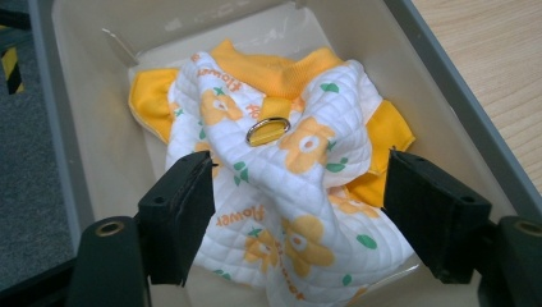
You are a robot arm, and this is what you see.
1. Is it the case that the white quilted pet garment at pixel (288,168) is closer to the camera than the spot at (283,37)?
Yes.
